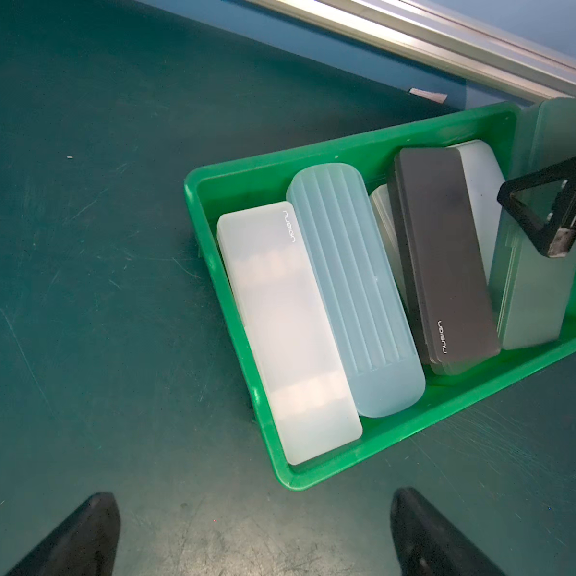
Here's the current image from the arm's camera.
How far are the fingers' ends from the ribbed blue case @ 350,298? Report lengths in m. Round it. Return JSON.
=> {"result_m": 0.21}
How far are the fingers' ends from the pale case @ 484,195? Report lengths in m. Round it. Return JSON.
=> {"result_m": 0.37}
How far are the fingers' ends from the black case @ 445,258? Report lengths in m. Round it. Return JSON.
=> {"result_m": 0.29}
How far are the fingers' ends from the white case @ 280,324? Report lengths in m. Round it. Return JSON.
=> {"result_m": 0.17}
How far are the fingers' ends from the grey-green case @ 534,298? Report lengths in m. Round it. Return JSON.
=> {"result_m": 0.33}
